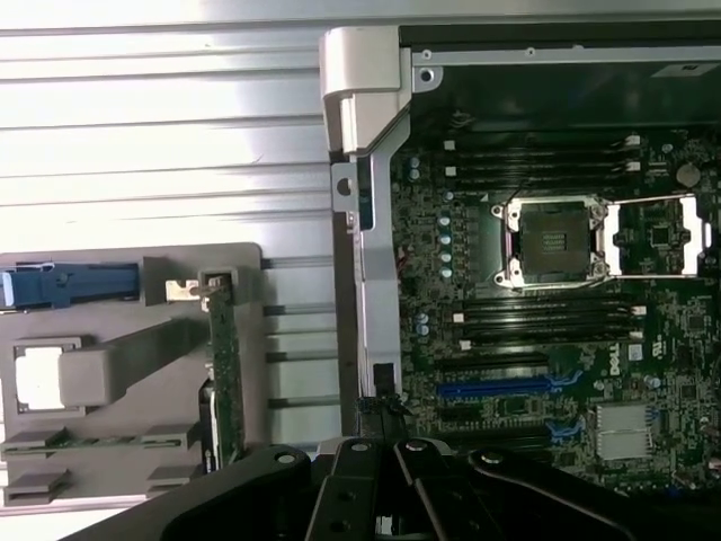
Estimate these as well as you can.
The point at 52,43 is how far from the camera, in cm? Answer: 36.7 centimetres
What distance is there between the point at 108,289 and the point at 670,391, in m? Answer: 0.445 metres
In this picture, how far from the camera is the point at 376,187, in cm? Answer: 22.3 centimetres
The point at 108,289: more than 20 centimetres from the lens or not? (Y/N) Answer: Y
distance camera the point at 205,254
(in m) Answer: 0.368 metres
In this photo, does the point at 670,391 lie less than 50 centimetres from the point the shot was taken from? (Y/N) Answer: Y
